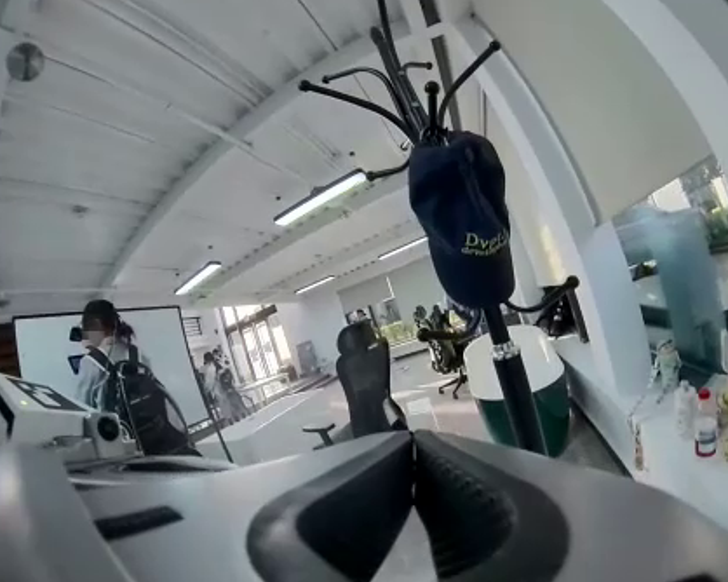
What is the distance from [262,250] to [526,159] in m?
4.063

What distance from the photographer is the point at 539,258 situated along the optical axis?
85.57 inches

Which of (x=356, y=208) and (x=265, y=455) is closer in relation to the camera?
(x=265, y=455)

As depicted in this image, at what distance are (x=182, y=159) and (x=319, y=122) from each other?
4.137 feet

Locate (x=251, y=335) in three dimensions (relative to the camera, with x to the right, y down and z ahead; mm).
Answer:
(-1977, 756, 4498)

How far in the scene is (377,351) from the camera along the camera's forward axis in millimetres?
1669

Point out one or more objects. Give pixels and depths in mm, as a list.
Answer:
- cap (462,222): 323 mm

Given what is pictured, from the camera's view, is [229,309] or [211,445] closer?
[211,445]

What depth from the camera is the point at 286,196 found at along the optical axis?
10.558 ft

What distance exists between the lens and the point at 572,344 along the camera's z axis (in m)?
1.716

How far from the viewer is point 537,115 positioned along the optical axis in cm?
94.6

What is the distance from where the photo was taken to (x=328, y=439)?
59.10 inches

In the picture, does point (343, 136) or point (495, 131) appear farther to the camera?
point (343, 136)

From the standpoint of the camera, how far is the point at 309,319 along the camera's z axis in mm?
4609

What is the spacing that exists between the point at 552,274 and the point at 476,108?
1.638 m

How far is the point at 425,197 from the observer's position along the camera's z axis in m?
0.336

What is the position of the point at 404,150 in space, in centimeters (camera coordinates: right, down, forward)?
(44.6, -168.5, 292.2)

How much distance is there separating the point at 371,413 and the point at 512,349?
52.34 inches
